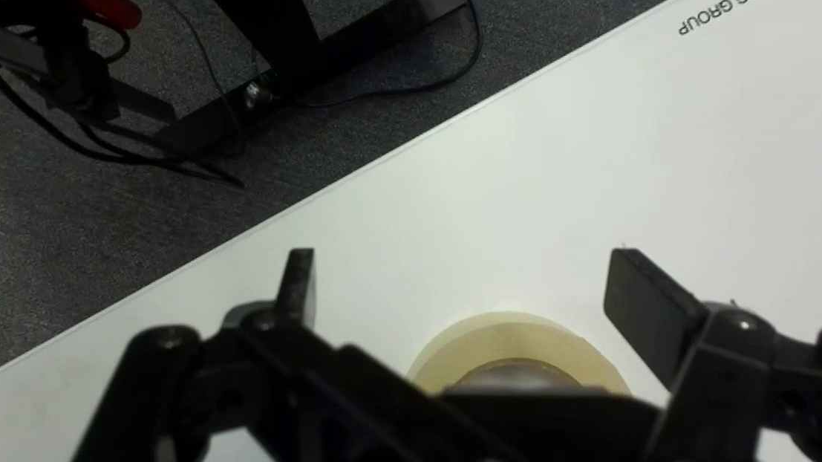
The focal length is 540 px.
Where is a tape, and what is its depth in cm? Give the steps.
Location: (514, 342)
Endpoints: (419, 353), (600, 353)
Size in pixels = 600 - 419 = 181 px
Real size ~ 9.2 cm
Distance from the camera = focal length * real size / size in pixels = 540 * 9.2 / 181 = 27.4 cm
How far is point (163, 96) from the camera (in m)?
1.112
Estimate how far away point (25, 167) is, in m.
1.144
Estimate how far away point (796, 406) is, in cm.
11.3
